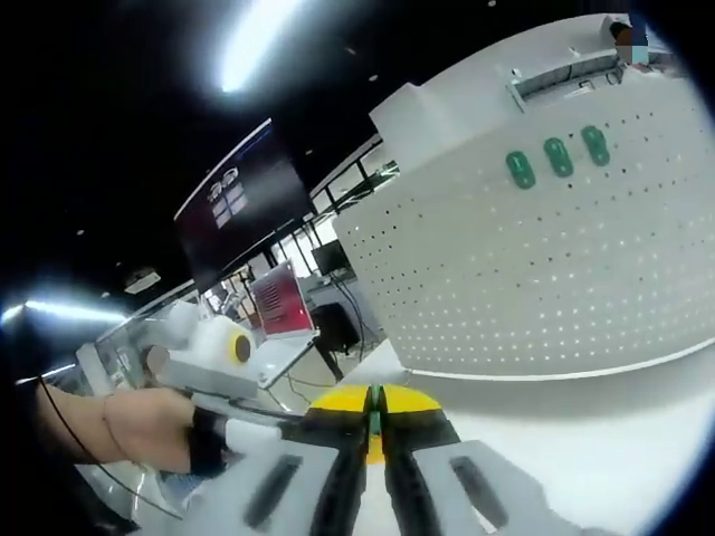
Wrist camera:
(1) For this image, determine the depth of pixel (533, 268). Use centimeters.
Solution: approximately 24.6 centimeters
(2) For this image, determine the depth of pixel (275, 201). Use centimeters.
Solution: approximately 59.6 centimeters
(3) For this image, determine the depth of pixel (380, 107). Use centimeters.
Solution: approximately 248.9 centimeters
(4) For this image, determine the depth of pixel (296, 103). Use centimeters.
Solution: approximately 197.6 centimeters
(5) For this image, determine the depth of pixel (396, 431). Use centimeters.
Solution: approximately 6.4 centimeters
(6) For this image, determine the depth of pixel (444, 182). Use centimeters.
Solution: approximately 27.8 centimeters
